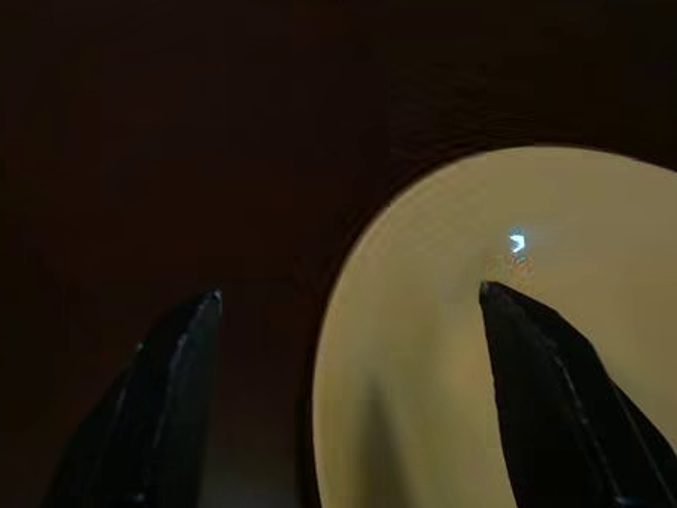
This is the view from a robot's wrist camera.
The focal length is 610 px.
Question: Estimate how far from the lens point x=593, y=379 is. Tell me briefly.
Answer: Point x=593, y=379 lies at roughly 8.3 centimeters from the camera.

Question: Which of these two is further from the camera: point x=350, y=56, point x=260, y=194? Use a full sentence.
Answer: In terms of distance to the camera, between point x=350, y=56 and point x=260, y=194 the larger belongs to point x=350, y=56.

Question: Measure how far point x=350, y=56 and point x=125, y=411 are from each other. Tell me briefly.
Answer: Between point x=350, y=56 and point x=125, y=411, the distance is 19.3 centimeters.

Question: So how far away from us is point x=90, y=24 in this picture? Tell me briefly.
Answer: The camera's distance to point x=90, y=24 comes out to 21.6 centimeters.

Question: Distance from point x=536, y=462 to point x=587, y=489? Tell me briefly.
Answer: The distance separating point x=587, y=489 and point x=536, y=462 is roughly 1.4 centimeters.

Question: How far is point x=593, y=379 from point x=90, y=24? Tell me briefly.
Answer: The distance from point x=593, y=379 to point x=90, y=24 is 20.8 centimeters.

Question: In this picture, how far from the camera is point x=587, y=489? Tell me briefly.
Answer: Point x=587, y=489 lies at roughly 7.4 centimeters from the camera.

